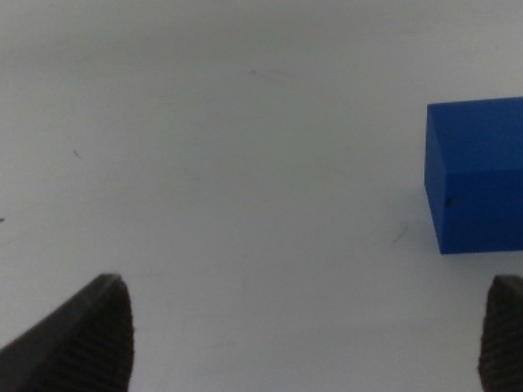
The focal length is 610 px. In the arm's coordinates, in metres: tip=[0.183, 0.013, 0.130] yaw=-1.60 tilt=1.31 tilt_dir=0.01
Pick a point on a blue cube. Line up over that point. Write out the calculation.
Blue cube: at (496, 173)
Going straight down, the gripper lands: below the image
Gap right in the image: about 0.076 m
Gap up in the image: about 0.125 m
Image right, in the arm's axes = (cos(yaw), sin(yaw)) = (cos(-1.60), sin(-1.60)) = (-0.029, -1.000)
Image up, in the arm's axes = (-sin(yaw), cos(yaw)) = (1.000, -0.029)
Move = gap right * image right + gap up * image up = 0.076 * (-0.029, -1.000) + 0.125 * (1.000, -0.029) = (0.123, -0.080) m
Goal = tip + move = (0.183, 0.013) + (0.123, -0.080) = (0.306, -0.067) m
Length of the move = sqrt(0.123^2 + (-0.080)^2) = 0.147 m
Lined up already (within 0.02 m)? 0.147 >= 0.02, so no
